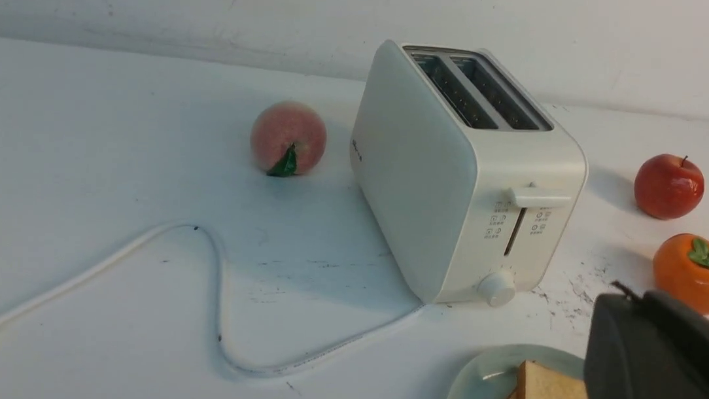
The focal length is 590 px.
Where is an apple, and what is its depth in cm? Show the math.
Location: (668, 179)
Opposite edges: (669, 154), (669, 218)
Size in pixels = 218 - 154 = 64 px
Actual size ≈ 7.8 cm
Distance from the camera = focal length × actual size / size in pixels = 590 × 7.8 / 64 = 71.9 cm
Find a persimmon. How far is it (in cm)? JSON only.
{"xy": [694, 269], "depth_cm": 58.1}
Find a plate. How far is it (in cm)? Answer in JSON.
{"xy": [482, 388], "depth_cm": 45.6}
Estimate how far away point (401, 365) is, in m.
0.46
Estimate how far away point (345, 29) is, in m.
0.80
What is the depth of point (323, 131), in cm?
60.4
